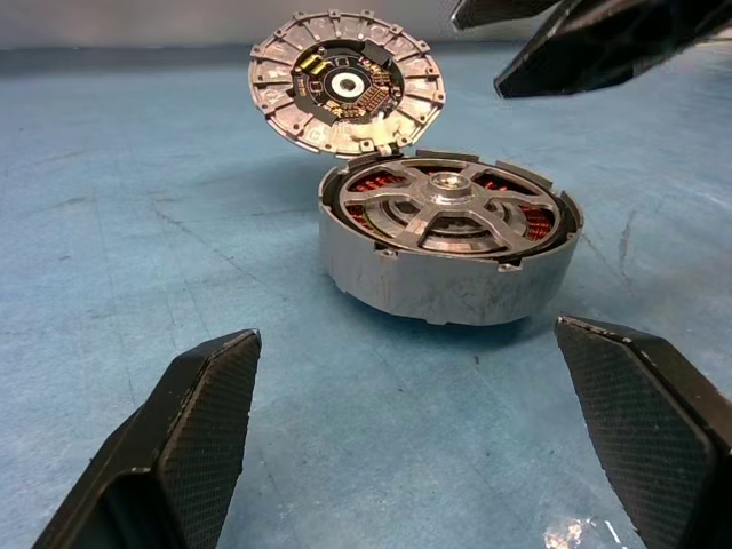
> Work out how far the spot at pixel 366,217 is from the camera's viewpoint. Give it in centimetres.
around 16 cm
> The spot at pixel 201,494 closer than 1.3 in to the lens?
no
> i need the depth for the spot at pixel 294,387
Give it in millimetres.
around 135 mm
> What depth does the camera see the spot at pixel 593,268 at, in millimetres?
around 194 mm
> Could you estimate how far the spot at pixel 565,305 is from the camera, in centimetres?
around 17 cm
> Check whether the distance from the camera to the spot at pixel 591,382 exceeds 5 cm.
yes
